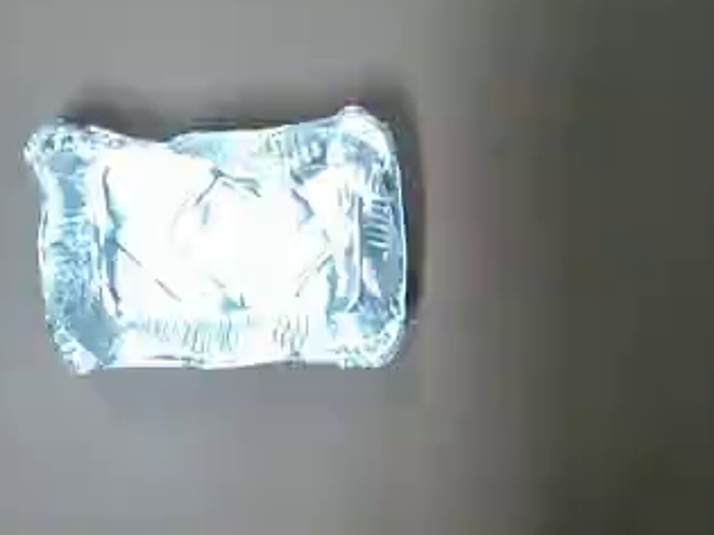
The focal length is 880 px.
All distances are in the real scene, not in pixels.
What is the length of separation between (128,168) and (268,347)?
14.3 centimetres

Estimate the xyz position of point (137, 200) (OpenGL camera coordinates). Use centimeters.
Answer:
(-14.1, 4.2, -55.8)

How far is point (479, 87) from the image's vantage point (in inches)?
22.24

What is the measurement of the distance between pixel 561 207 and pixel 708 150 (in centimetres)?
9.9

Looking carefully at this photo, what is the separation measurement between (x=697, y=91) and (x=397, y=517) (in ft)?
1.14

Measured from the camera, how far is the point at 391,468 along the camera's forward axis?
24.15 inches

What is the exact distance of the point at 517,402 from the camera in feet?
1.99

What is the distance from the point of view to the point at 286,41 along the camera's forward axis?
557mm

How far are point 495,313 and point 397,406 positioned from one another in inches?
3.62

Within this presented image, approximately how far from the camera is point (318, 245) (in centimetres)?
56.6

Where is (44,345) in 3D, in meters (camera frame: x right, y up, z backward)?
(-0.215, -0.054, -0.591)

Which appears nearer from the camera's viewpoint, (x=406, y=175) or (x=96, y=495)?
(x=406, y=175)

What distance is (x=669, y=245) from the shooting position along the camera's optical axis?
58.6cm

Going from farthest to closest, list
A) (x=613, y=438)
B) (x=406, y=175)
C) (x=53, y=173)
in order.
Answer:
1. (x=613, y=438)
2. (x=406, y=175)
3. (x=53, y=173)

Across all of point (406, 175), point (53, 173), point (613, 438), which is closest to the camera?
point (53, 173)

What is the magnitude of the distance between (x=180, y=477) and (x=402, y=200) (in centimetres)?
24.9

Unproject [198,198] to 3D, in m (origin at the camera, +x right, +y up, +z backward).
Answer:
(-0.101, 0.044, -0.558)

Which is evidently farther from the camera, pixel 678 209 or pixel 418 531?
pixel 418 531

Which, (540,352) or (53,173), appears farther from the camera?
(540,352)

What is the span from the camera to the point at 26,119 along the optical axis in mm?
562

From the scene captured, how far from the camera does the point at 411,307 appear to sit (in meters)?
0.59

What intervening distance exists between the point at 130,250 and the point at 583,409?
12.73 inches

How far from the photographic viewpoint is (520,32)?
55.9 cm
